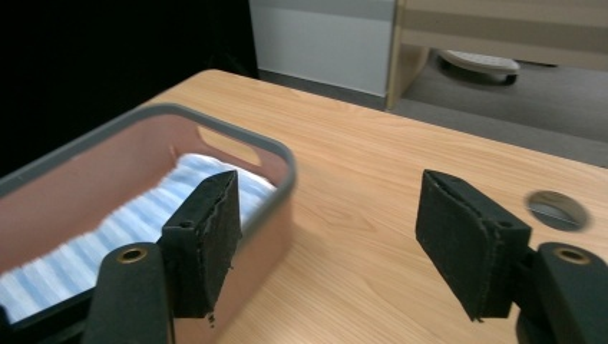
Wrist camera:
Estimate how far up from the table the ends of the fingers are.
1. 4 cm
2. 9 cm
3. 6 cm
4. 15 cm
4.
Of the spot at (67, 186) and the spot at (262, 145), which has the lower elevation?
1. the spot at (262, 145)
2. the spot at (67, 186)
2.
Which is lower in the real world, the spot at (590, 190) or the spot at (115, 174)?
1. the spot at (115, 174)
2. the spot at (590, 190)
2.
